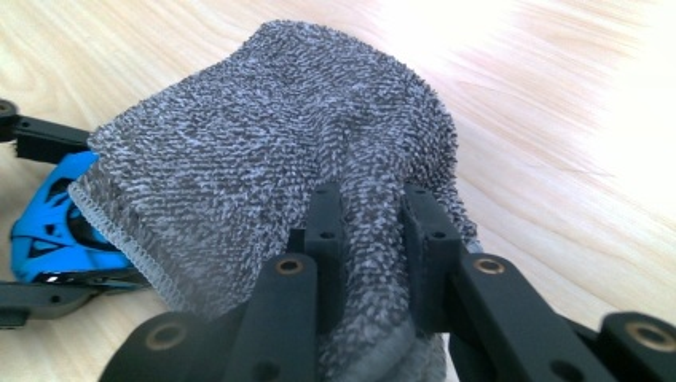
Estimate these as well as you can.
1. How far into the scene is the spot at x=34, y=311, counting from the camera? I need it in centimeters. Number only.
12.7
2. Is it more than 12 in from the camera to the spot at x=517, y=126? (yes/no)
No.
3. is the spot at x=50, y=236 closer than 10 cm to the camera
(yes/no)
No.
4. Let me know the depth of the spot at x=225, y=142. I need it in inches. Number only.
4.1
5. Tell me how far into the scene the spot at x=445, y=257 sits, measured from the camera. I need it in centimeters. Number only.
7.0
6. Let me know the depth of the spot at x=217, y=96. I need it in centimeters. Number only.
12.0
